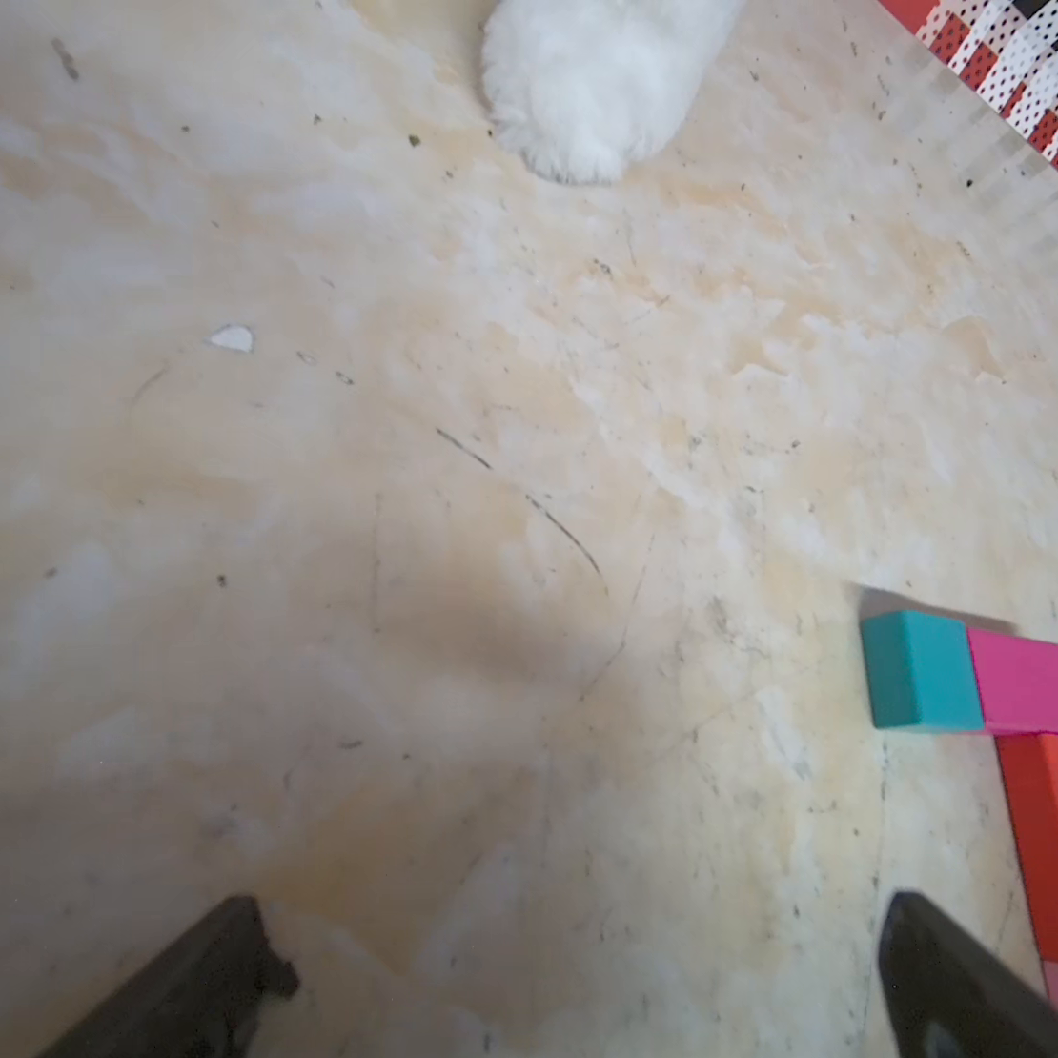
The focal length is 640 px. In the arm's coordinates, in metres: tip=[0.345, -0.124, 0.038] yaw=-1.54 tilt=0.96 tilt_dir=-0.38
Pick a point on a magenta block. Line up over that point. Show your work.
Magenta block: pixel (1026, 681)
Spot straight below the gripper: (492, 911)
Gap right in the image ≈ 0.171 m
Gap up in the image ≈ 0.055 m
Image right, in the arm's axes = (cos(yaw), sin(yaw)) = (cos(-1.54), sin(-1.54)) = (0.031, -1.000)
Image up, in the arm's axes = (-sin(yaw), cos(yaw)) = (1.000, 0.031)
Move = gap right × image right + gap up × image up = 0.171 × (0.031, -1.000) + 0.055 × (1.000, 0.031) = (0.060, -0.169) m
Target = tip + move = (0.345, -0.124) + (0.060, -0.169) = (0.405, -0.293) m
Distance to move = √(0.060² + (-0.169)²) = 0.179 m
Already lined up (within 0.02 m)? 0.179 ≥ 0.02, so no
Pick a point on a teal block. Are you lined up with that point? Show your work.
Teal block: pixel (917, 653)
Spot straight below the gripper: (492, 911)
Gap right in the image ≈ 0.116 m
Gap up in the image ≈ 0.056 m
Image right, in the arm's axes = (cos(yaw), sin(yaw)) = (cos(-1.54), sin(-1.54)) = (0.031, -1.000)
Image up, in the arm's axes = (-sin(yaw), cos(yaw)) = (1.000, 0.031)
Move = gap right × image right + gap up × image up = 0.116 × (0.031, -1.000) + 0.056 × (1.000, 0.031) = (0.060, -0.114) m
Target = tip + move = (0.345, -0.124) + (0.060, -0.114) = (0.405, -0.238) m
Distance to move = √(0.060² + (-0.114)²) = 0.129 m
Lined up (within 0.02 m)? 0.129 ≥ 0.02, so no
